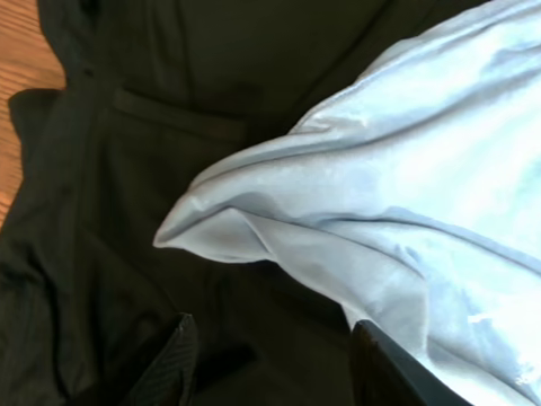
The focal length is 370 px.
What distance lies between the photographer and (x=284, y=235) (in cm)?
21.3

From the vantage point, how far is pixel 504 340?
0.207m

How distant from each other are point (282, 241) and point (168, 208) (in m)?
0.084

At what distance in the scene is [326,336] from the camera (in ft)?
0.736

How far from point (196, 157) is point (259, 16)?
0.099m

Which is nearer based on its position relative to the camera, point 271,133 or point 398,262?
point 398,262

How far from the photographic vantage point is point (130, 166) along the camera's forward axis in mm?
248

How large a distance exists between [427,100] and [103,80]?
0.209 metres

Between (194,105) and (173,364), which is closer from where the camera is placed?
(173,364)

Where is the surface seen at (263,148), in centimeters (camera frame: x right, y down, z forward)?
(-0.4, -3.2, 21.8)

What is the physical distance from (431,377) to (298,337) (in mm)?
176

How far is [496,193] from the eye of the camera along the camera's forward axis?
0.207 meters

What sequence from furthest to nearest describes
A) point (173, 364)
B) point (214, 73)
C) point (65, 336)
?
point (65, 336) > point (214, 73) > point (173, 364)

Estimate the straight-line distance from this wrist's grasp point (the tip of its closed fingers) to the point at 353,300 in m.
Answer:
0.126

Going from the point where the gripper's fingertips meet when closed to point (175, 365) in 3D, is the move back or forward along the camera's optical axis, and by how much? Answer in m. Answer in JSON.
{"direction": "back", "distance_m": 0.018}

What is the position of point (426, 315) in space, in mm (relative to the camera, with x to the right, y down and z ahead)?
(89, 64, 205)

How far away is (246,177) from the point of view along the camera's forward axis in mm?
214

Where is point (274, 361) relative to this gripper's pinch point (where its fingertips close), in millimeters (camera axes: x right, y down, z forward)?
(2, 66, 135)

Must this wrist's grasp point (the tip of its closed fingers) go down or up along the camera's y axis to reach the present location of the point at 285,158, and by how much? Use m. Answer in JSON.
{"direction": "up", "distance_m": 0.060}

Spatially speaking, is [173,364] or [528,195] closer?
[173,364]

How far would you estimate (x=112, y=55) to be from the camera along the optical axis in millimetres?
248

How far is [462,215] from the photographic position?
0.209m

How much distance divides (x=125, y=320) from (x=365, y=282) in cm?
16.9

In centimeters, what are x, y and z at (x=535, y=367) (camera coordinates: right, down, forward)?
(15.2, 9.4, 20.6)

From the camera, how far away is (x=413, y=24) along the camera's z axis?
0.215m

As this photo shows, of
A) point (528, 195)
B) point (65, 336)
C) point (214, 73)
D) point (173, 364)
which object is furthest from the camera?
point (65, 336)

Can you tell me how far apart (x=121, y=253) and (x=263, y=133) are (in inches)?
5.05
